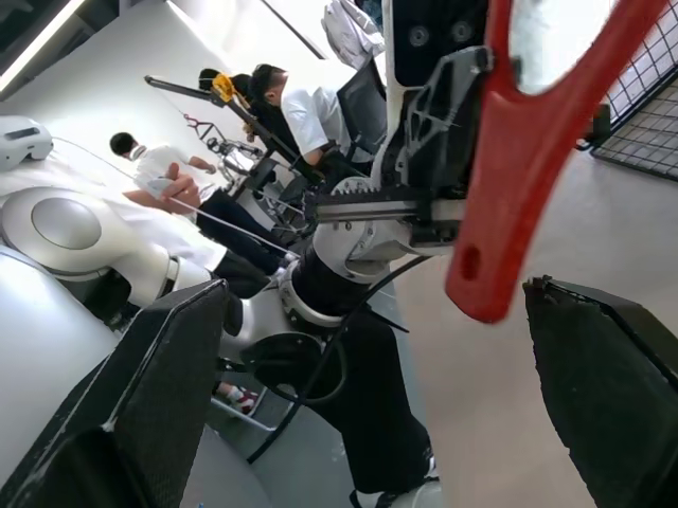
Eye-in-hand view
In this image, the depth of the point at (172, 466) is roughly 6.9 cm.
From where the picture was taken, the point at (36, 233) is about 25.7 cm away.
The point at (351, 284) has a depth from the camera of 30.7 cm.
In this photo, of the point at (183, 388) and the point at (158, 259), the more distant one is the point at (158, 259).
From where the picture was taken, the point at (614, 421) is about 6.9 cm away.
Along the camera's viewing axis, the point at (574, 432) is 7.9 cm out.
